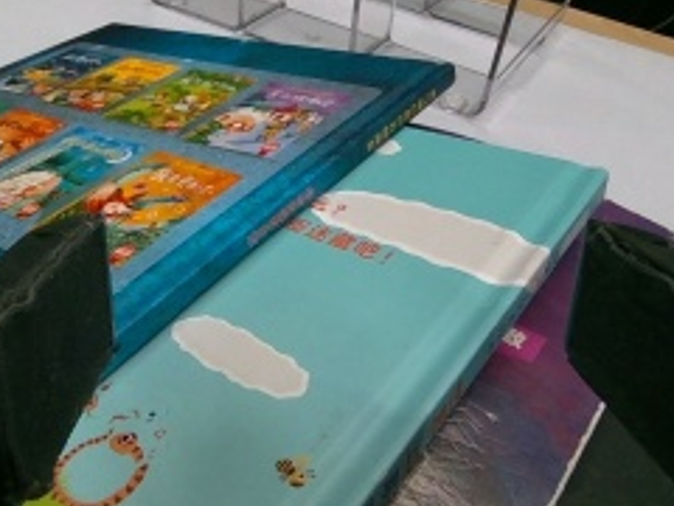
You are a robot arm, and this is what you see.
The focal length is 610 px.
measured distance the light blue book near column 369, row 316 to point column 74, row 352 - 79 millimeters
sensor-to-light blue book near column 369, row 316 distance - 144 millimeters
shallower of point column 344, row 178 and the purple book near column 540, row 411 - The purple book near column 540, row 411
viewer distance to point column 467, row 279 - 151 millimeters
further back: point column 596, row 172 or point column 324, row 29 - Point column 324, row 29
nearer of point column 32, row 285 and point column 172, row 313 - Point column 32, row 285
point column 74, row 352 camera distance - 77 millimeters
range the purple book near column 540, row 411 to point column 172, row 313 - 92 millimeters
